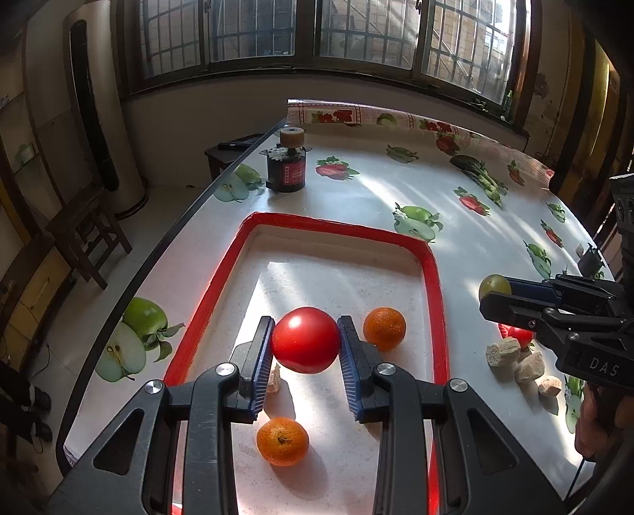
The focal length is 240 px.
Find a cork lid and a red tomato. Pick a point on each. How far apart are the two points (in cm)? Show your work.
Cork lid: pixel (291, 136), depth ≈ 30.0 cm
Red tomato: pixel (304, 340), depth ≈ 9.9 cm
Difference across the image ≈ 20.1 cm
Depth difference = 30.0 - 9.9 = 20.1 cm
Total distance = √(difference across the image² + depth difference²) = √(20.1² + 20.1²) = 28.4 cm
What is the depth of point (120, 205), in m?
1.44
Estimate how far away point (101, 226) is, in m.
1.17
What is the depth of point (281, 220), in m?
0.27
